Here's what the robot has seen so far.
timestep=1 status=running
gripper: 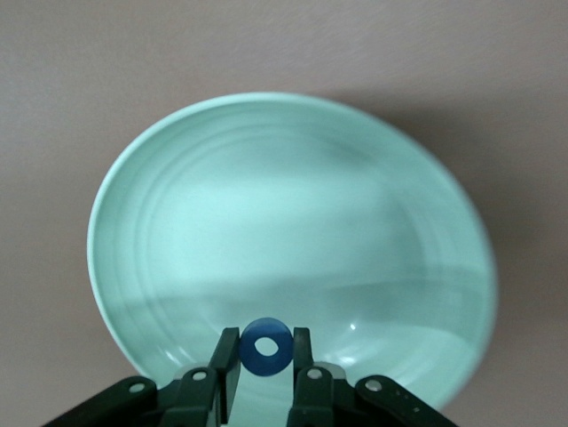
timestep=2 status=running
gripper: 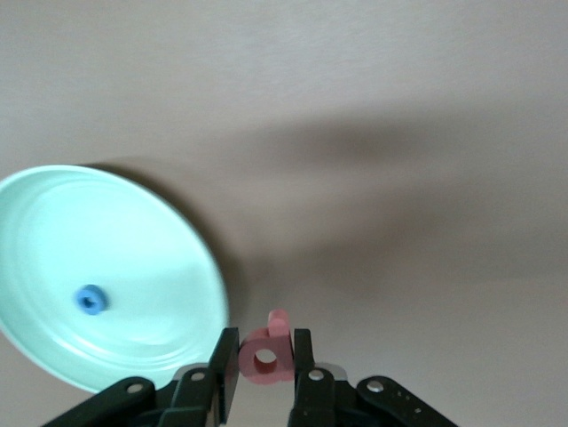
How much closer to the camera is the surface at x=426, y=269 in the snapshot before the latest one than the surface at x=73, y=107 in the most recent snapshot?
63 millimetres.
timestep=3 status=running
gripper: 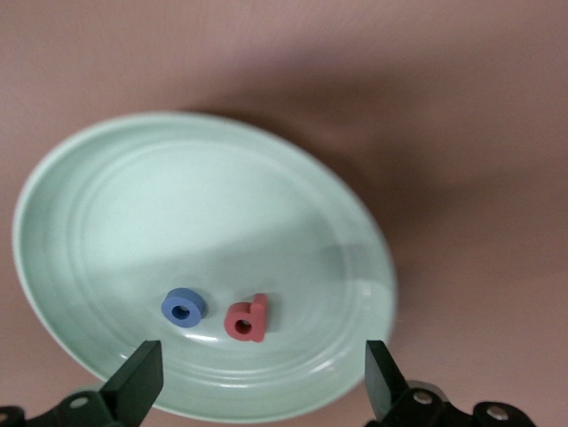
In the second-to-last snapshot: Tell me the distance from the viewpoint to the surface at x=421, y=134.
Approximately 206 millimetres.
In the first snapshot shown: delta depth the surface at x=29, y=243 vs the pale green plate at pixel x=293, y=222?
Approximately 37 millimetres.
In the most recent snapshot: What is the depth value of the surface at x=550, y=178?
Approximately 160 millimetres.
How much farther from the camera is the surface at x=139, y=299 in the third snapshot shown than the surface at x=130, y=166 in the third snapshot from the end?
53 millimetres.
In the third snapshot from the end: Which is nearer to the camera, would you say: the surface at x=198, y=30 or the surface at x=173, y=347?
The surface at x=198, y=30.
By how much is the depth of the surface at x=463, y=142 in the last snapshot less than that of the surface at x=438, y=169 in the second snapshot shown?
56 millimetres.
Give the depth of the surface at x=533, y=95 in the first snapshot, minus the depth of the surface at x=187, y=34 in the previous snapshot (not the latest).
-64 millimetres.
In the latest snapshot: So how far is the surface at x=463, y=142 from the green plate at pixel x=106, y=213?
Approximately 182 millimetres.
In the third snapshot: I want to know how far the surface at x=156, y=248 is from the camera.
Approximately 192 millimetres.
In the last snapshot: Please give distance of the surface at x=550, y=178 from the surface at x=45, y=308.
Approximately 271 millimetres.
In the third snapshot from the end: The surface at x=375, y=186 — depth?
Approximately 159 millimetres.
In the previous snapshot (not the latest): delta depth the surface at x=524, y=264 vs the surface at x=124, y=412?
Approximately 127 millimetres.
